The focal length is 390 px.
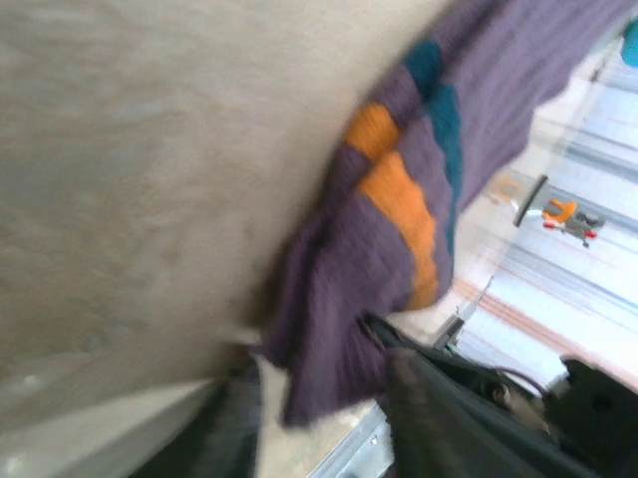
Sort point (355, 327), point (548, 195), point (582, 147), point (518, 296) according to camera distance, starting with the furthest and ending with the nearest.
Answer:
point (518, 296) → point (582, 147) → point (548, 195) → point (355, 327)

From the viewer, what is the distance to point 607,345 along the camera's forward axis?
2.070ft

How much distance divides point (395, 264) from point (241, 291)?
0.037m

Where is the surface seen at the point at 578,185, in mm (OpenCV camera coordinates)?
(423, -82, 617)

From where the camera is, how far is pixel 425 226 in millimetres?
96

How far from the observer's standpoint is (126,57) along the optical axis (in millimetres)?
40

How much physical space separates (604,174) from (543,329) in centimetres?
27.7

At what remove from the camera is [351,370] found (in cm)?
9.2

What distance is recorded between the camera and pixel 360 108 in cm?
7.9

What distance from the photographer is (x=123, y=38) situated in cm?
3.9

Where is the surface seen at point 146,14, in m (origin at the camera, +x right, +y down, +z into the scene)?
(-0.017, -0.023, 0.039)

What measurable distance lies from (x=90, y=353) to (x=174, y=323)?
14mm

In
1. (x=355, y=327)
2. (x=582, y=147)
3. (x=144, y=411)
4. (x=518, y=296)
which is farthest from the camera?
(x=518, y=296)

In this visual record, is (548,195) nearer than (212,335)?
No

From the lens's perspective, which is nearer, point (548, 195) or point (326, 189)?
point (326, 189)

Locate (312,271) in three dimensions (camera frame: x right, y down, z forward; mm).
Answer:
(-1, 8, 84)

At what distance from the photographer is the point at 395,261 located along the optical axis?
0.092m

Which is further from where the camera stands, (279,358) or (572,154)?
(572,154)

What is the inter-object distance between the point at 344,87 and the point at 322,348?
5.3 centimetres

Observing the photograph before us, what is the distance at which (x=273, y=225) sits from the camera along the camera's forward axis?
0.249ft

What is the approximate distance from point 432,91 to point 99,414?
0.091 m

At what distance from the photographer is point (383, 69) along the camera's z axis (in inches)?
3.10
